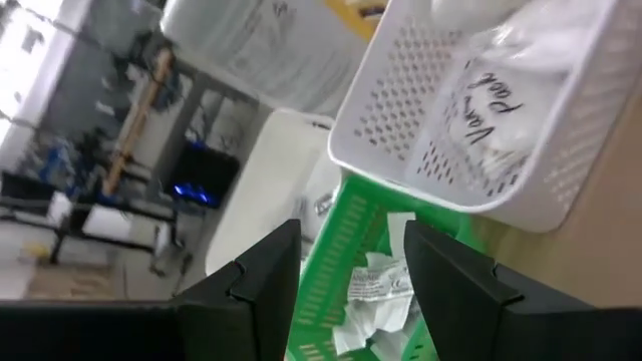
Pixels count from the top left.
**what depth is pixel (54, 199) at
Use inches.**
108.8 inches or so.

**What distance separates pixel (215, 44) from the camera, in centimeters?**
I'd say 24.1 centimeters.

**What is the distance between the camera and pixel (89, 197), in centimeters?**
The depth is 291.1 centimeters.

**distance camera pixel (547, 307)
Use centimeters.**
5.6 centimeters or so.

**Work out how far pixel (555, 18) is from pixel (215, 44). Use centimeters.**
It comes to 22.0 centimeters.

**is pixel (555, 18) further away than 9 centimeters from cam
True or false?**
true

